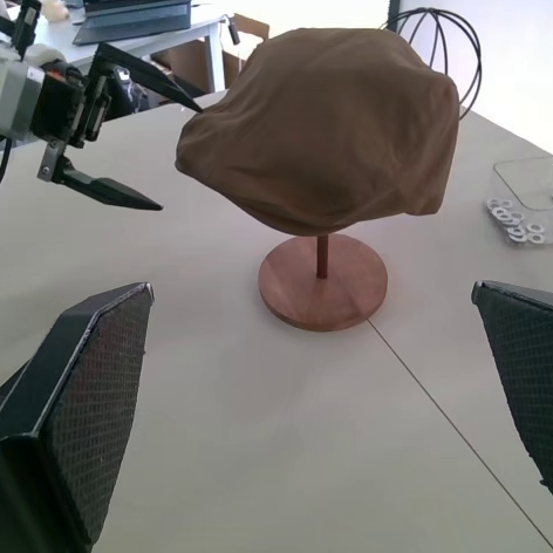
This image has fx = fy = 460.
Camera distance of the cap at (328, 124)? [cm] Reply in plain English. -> Depth: 33.2 cm.
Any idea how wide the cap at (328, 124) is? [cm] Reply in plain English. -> Something like 21.2 cm.
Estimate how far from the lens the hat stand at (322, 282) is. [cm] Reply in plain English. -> It's 52.1 cm away.
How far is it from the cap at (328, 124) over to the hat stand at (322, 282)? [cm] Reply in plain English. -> ~22.4 cm
